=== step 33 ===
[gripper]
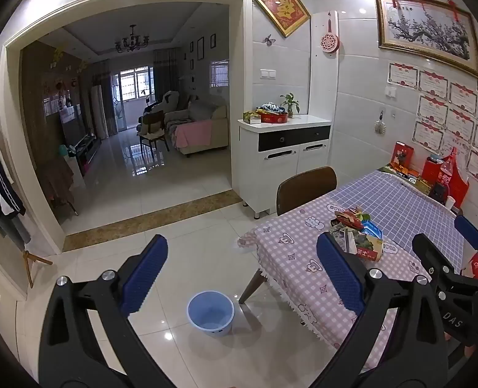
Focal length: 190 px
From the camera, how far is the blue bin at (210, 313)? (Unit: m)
roughly 0.99 metres

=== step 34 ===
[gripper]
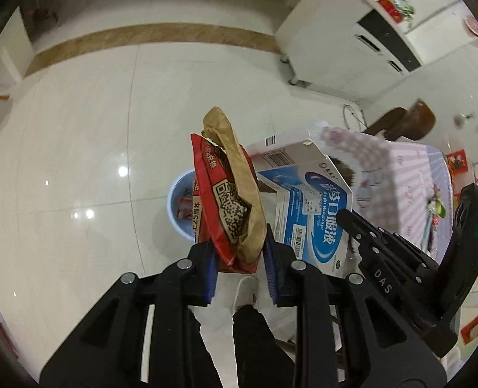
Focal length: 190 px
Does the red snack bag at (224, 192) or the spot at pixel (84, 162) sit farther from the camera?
the spot at pixel (84, 162)

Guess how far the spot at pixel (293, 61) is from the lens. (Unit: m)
roughly 1.04 metres

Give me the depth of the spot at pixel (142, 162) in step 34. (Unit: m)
roughly 0.77 metres

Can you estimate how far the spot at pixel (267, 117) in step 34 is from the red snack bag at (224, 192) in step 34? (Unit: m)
roughly 1.04 metres

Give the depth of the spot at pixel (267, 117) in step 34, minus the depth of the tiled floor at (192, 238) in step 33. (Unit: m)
-0.56 metres

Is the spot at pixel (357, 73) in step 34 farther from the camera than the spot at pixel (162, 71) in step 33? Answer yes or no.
no

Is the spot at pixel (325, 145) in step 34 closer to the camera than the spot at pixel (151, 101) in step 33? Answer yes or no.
yes

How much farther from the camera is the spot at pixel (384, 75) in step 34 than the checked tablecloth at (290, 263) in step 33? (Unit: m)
0.37 metres

